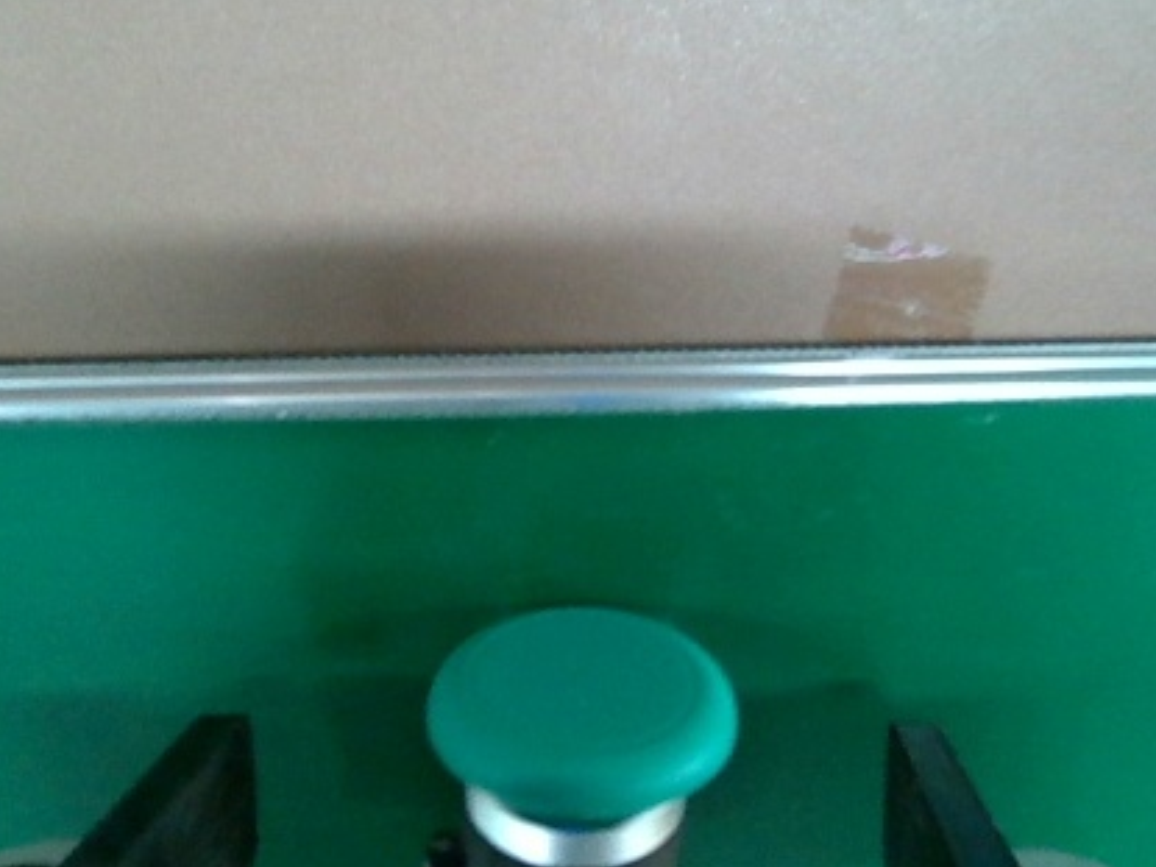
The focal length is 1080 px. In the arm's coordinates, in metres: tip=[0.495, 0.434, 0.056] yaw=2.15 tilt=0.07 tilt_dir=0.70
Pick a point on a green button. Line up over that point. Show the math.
Green button: pixel (580, 712)
Spot straight below the gripper: (580, 751)
Error right in the picture: about 0.002 m
Error up in the picture: about 0.021 m
Picture right, in the arm's axes = (cos(yaw), sin(yaw)) = (cos(2.15), sin(2.15)) = (-0.547, 0.837)
Picture up, in the arm's axes = (-sin(yaw), cos(yaw)) = (-0.837, -0.547)
Move = error right * picture right + error up * picture up = 0.002 * (-0.547, 0.837) + 0.021 * (-0.837, -0.547) = (-0.019, -0.010) m
Target = tip + move = (0.495, 0.434) + (-0.019, -0.010) = (0.476, 0.424) m
Distance to move = sqrt((-0.019)^2 + (-0.010)^2) = 0.021 m
Lined up already (within 0.02 m)? 0.021 >= 0.02, so no
